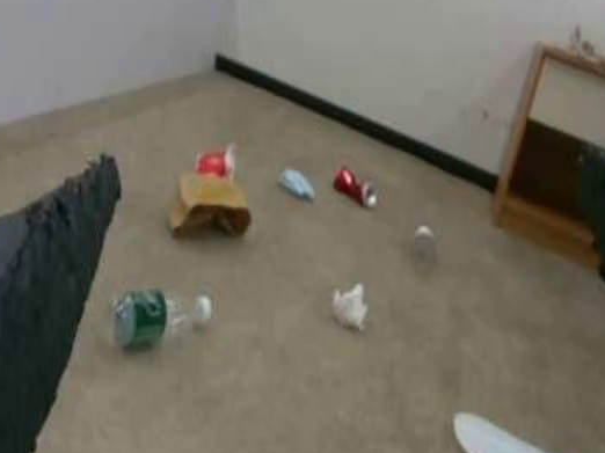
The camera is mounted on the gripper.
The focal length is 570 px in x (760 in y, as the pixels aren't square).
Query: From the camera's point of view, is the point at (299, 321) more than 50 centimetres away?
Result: yes
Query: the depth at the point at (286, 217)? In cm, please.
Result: 140.3 centimetres
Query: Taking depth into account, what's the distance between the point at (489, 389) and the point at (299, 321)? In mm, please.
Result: 367 millimetres
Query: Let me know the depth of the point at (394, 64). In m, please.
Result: 2.106 metres
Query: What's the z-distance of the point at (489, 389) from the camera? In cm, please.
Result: 106.2 centimetres
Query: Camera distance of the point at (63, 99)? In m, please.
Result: 1.507 metres
